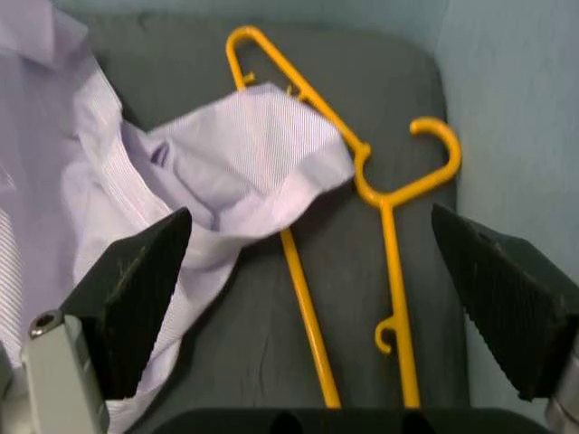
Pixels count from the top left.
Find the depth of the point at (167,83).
38.8 cm

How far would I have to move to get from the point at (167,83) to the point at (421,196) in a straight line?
33.0 cm

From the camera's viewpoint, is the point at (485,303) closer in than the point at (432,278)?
Yes

